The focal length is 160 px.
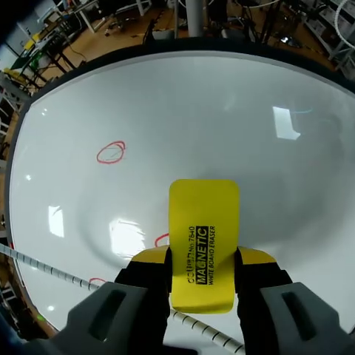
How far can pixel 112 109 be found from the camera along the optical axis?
0.563 ft

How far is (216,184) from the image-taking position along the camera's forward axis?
0.324 feet

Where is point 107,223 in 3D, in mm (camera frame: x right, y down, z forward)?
(-77, 48, 151)

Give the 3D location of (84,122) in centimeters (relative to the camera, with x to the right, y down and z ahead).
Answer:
(-13.1, -7.4, 17.9)

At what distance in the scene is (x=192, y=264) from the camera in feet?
0.29

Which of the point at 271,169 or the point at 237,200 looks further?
the point at 271,169

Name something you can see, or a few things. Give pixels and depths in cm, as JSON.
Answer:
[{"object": "eraser", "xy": [204, 237], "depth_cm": 9.1}]

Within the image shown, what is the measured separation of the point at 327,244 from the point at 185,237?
16.9 cm

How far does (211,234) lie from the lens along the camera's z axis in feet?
0.30

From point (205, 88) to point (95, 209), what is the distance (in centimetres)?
18.2

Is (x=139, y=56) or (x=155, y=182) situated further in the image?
(x=139, y=56)

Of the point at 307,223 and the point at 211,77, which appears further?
the point at 211,77

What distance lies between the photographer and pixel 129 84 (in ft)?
0.57

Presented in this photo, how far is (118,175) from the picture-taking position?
15.6cm

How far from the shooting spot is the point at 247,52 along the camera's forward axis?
6.05 inches

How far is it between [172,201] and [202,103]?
0.11 meters

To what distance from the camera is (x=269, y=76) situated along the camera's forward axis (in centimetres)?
14.3

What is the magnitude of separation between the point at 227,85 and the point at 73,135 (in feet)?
0.69
